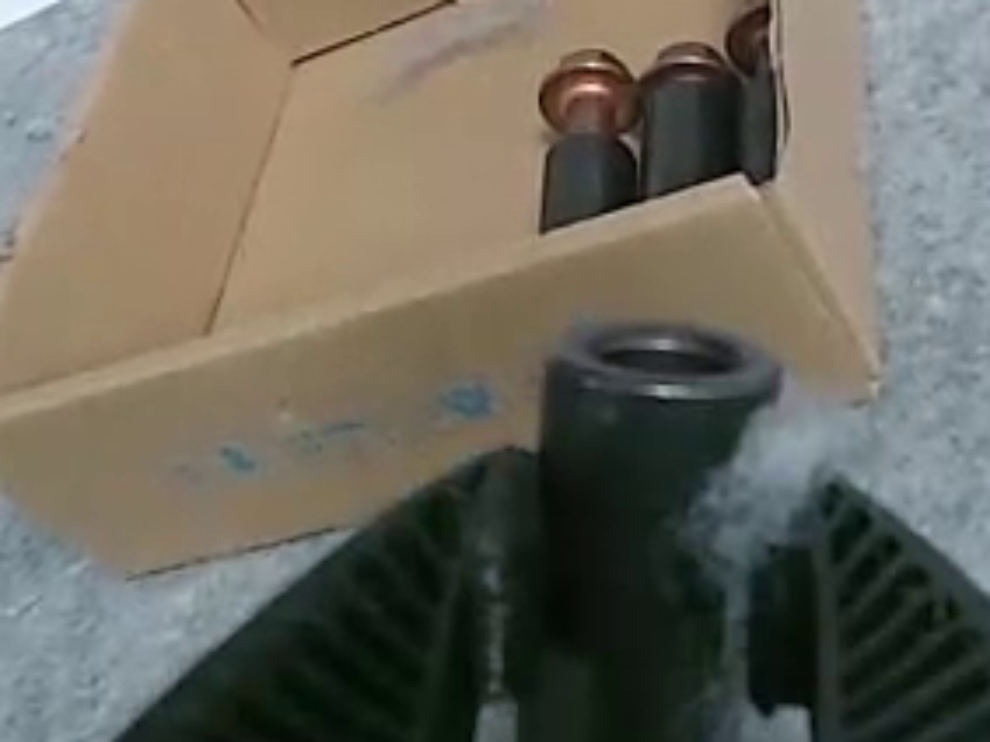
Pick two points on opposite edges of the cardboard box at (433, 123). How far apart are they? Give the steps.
Actual size: about 15.5 cm
Edges: (20, 228), (858, 17)
Size in the image = sqrt((858 - 20)^2 + (228 - 17)^2) = 864 px
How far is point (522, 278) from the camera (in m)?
0.22
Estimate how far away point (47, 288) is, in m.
0.28
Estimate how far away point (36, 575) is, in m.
0.30
